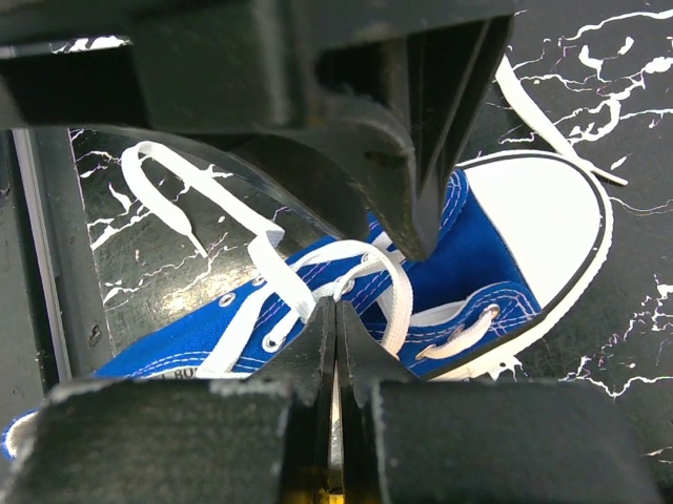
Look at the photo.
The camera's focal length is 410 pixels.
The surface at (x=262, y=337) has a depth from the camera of 0.16 m.
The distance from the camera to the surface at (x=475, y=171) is 0.18 m.
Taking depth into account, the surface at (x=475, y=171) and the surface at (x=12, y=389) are 0.28 m apart.
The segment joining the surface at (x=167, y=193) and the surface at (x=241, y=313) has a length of 0.12 m.
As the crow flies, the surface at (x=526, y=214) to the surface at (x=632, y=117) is 0.10 m.
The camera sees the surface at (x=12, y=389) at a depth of 0.23 m.
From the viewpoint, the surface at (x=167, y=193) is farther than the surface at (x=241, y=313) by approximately 0.08 m.
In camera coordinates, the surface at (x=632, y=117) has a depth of 0.21 m.
